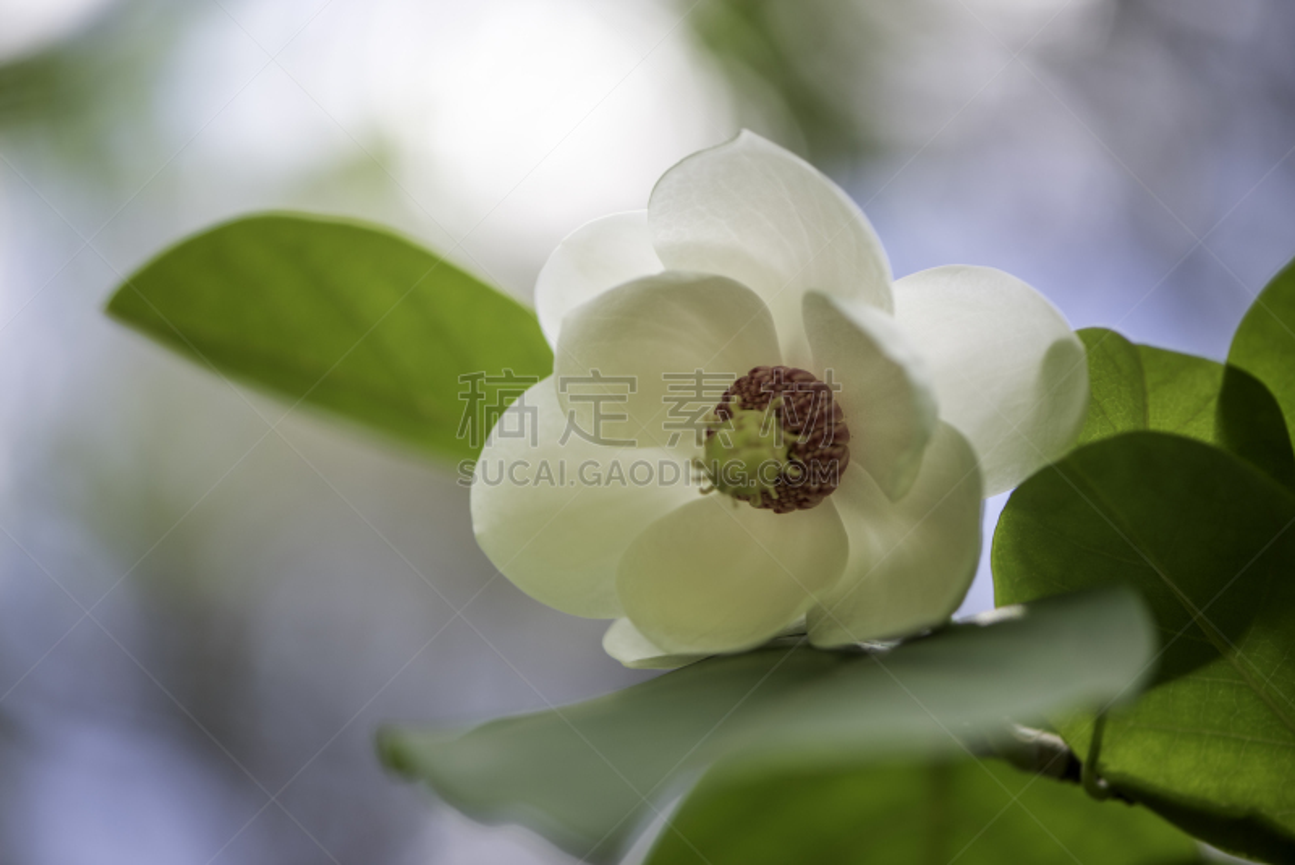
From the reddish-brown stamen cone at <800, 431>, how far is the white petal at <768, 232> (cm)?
Best guess: 2.6 cm.
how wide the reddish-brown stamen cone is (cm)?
Roughly 1.9 cm.
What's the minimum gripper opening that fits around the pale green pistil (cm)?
Around 1.2 cm across.
